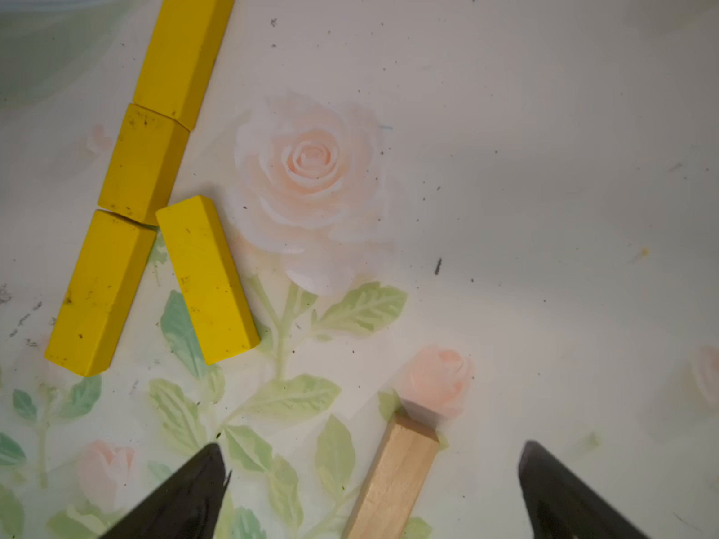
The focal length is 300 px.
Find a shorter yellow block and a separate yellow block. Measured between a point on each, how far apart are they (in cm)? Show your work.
Shorter yellow block: pixel (152, 139), depth ~ 17.9 cm
Separate yellow block: pixel (119, 242), depth ~ 17.9 cm
Difference in the image plane ~ 6.0 cm
Depth difference = 17.9 - 17.9 = 0.0 cm
Straight-line distance = sqrt(difference in the image plane**2 + depth difference**2) = sqrt(6.0**2 + 0.0**2) = 6.0 cm
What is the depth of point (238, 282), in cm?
18.9
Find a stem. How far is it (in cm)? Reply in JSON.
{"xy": [347, 498], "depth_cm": 19.9}
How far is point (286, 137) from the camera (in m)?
0.19
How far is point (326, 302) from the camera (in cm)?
19.4
